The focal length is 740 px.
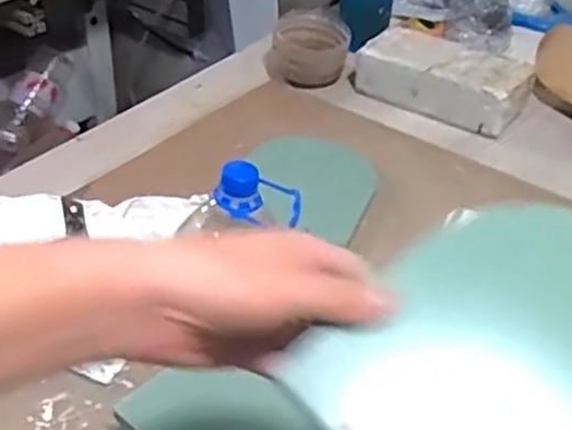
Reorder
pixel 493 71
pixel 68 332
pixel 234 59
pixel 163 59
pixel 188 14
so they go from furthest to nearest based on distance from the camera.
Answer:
pixel 163 59 > pixel 188 14 > pixel 234 59 > pixel 493 71 > pixel 68 332

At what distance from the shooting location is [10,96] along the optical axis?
5.498ft

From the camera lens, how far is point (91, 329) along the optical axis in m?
0.293

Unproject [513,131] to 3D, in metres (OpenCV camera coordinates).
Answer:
(0.291, -0.107, 0.953)

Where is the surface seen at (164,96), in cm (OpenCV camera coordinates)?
(-16.2, -15.8, 99.1)

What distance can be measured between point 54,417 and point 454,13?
0.905 meters

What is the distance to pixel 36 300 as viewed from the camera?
10.97 inches

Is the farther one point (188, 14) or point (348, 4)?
point (188, 14)

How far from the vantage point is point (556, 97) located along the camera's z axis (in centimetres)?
101.1

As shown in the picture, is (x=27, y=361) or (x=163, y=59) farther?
(x=163, y=59)

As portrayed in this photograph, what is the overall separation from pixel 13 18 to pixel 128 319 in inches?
50.32

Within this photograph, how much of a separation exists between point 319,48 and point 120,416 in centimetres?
61.5

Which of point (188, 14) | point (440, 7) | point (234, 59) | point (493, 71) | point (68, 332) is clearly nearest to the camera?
point (68, 332)

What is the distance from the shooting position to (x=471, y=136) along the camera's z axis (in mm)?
945

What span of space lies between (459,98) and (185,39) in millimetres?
1037

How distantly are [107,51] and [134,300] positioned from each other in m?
1.763

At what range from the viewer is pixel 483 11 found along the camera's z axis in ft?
3.835

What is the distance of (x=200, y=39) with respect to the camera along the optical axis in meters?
1.806

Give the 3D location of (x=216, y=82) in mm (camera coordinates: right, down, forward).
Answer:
(-94, -179, 1004)

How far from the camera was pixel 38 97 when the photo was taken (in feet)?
5.665

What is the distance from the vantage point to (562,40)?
1.007 metres

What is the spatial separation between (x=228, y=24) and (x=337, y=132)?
3.068 feet
